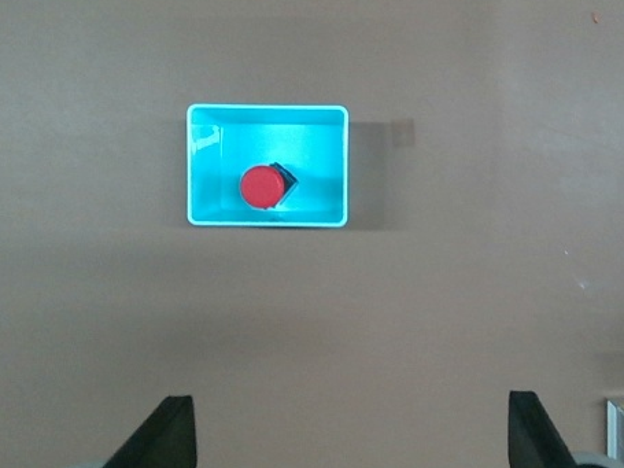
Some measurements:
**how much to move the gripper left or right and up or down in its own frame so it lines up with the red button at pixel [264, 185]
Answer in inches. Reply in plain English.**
Go 3.9 inches left and 2.0 inches up.

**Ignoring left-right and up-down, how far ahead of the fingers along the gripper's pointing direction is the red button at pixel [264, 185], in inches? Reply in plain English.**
Estimated 12.2 inches.

